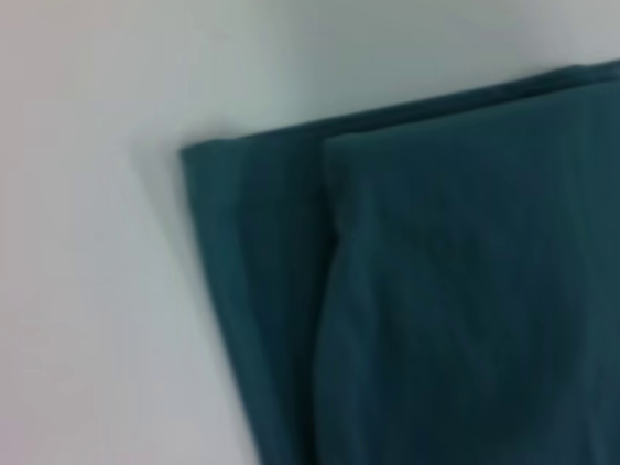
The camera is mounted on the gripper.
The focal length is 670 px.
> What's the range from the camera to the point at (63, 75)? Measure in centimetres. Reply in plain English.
The distance between the lens and the point at (63, 75) is 20.4 centimeters.
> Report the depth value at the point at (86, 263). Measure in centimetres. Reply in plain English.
The camera is separated from the point at (86, 263) by 19.6 centimeters.
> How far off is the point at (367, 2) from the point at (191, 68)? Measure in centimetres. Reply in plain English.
distance from the point at (191, 68) to the point at (367, 2) is roughly 7.6 centimeters
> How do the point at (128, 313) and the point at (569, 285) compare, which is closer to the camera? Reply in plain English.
Of the point at (128, 313) and the point at (569, 285), the lower depth value goes to the point at (128, 313).
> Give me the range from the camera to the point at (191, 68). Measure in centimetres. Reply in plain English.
From the viewpoint of this photo, the point at (191, 68) is 22.1 centimeters away.
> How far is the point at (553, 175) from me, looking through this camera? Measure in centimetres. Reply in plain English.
From where the picture was taken, the point at (553, 175) is about 24.6 centimeters away.
